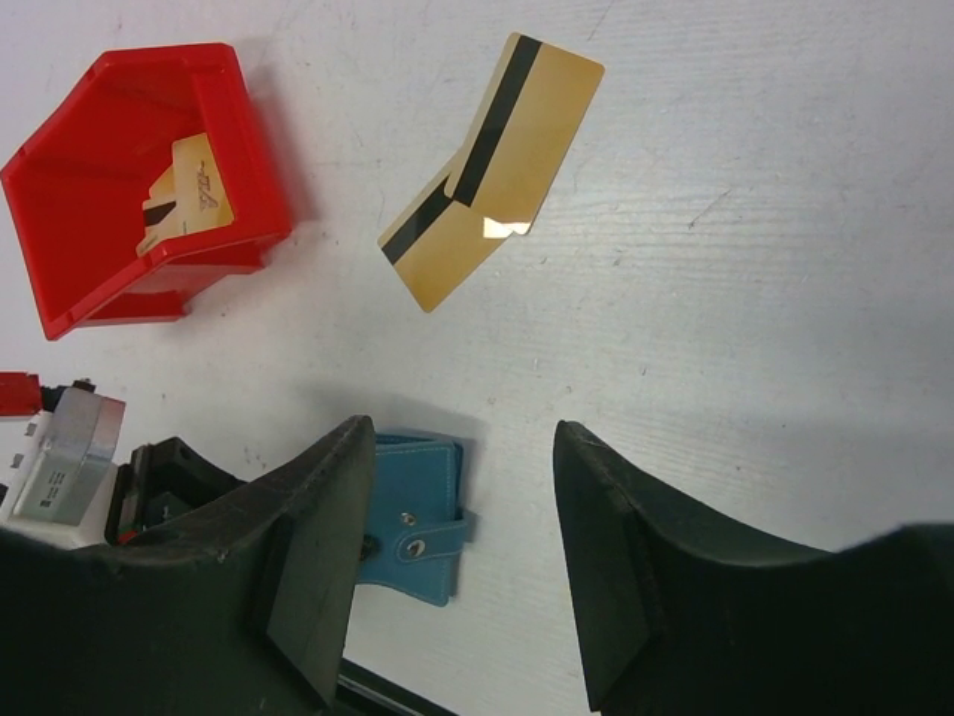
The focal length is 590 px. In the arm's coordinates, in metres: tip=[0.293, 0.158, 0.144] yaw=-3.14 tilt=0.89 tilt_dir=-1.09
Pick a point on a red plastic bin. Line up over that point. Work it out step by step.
Red plastic bin: pixel (78, 182)
Going straight down, the gripper lands at: (618, 367)
Gap right in the picture ≈ -0.363 m
Gap up in the picture ≈ 0.108 m
Picture right, in the arm's axes = (cos(yaw), sin(yaw)) = (cos(-3.14), sin(-3.14)) = (-1.000, -0.002)
Picture up, in the arm's axes = (-sin(yaw), cos(yaw)) = (0.002, -1.000)
Move = gap right × picture right + gap up × picture up = -0.363 × (-1.000, -0.002) + 0.108 × (0.002, -1.000) = (0.363, -0.107) m
Target = tip + move = (0.293, 0.158) + (0.363, -0.107) = (0.656, 0.051) m
Distance to move = √(0.363² + (-0.107)²) = 0.378 m
Lined up before the move (within 0.02 m)? 0.378 ≥ 0.02, so no
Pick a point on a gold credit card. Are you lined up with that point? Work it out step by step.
Gold credit card: pixel (541, 90)
Going straight down, the gripper lands at: (618, 367)
Gap right in the picture ≈ -0.041 m
Gap up in the picture ≈ 0.131 m
Picture right, in the arm's axes = (cos(yaw), sin(yaw)) = (cos(-3.14), sin(-3.14)) = (-1.000, -0.002)
Picture up, in the arm's axes = (-sin(yaw), cos(yaw)) = (0.002, -1.000)
Move = gap right × picture right + gap up × picture up = -0.041 × (-1.000, -0.002) + 0.131 × (0.002, -1.000) = (0.041, -0.131) m
Target = tip + move = (0.293, 0.158) + (0.041, -0.131) = (0.334, 0.027) m
Distance to move = √(0.041² + (-0.131)²) = 0.137 m
Lined up (within 0.02 m)? 0.137 ≥ 0.02, so no
